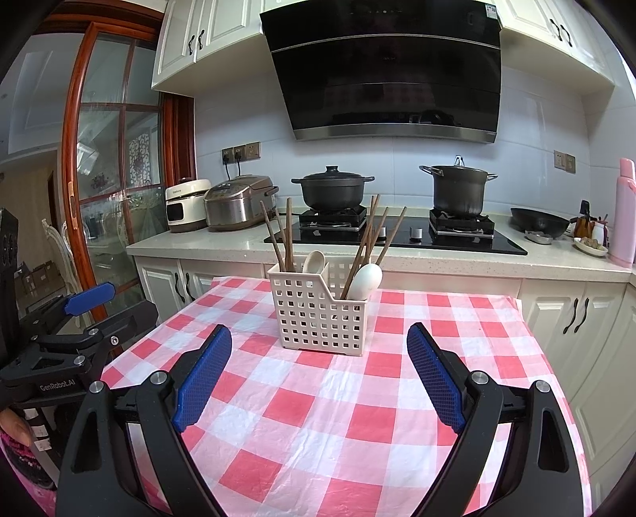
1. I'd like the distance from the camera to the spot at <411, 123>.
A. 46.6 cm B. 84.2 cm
B
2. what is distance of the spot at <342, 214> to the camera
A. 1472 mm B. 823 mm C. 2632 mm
B
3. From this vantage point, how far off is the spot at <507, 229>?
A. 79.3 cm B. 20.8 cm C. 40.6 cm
A
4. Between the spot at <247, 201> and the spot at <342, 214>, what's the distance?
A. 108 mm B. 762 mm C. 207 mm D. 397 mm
D
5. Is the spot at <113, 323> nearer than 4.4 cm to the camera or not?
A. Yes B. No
B
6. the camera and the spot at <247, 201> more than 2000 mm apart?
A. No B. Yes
A
